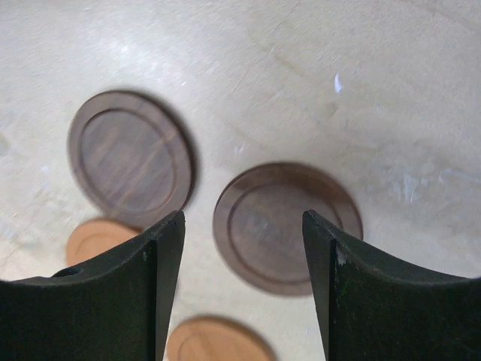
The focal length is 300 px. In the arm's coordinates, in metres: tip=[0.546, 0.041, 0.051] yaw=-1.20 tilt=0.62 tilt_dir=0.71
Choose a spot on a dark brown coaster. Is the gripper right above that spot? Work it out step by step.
Dark brown coaster: pixel (261, 207)
Where the gripper would land: (254, 197)
Error right in the picture ≈ 0.005 m
Error up in the picture ≈ -0.005 m
Picture right, in the arm's axes = (cos(yaw), sin(yaw)) = (cos(-1.20), sin(-1.20)) = (0.362, -0.932)
Picture up, in the arm's axes = (-sin(yaw), cos(yaw)) = (0.932, 0.362)
Move = error right × picture right + error up × picture up = 0.005 × (0.362, -0.932) + (-0.005) × (0.932, 0.362) = (-0.003, -0.006) m
Goal = tip + move = (0.546, 0.041) + (-0.003, -0.006) = (0.543, 0.035) m
Length of the move = √((-0.003)² + (-0.006)²) = 0.007 m
Lined up (within 0.02 m)? 0.007 < 0.02, so yes
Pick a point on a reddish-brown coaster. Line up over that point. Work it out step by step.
Reddish-brown coaster: pixel (94, 237)
Where the gripper would land: (254, 197)
Error right in the picture ≈ -0.120 m
Error up in the picture ≈ -0.041 m
Picture right, in the arm's axes = (cos(yaw), sin(yaw)) = (cos(-1.20), sin(-1.20)) = (0.362, -0.932)
Picture up, in the arm's axes = (-sin(yaw), cos(yaw)) = (0.932, 0.362)
Move = error right × picture right + error up × picture up = -0.120 × (0.362, -0.932) + (-0.041) × (0.932, 0.362) = (-0.082, 0.097) m
Goal = tip + move = (0.546, 0.041) + (-0.082, 0.097) = (0.464, 0.138) m
Length of the move = √((-0.082)² + 0.097²) = 0.127 m
Already lined up (within 0.02 m)? 0.127 ≥ 0.02, so no
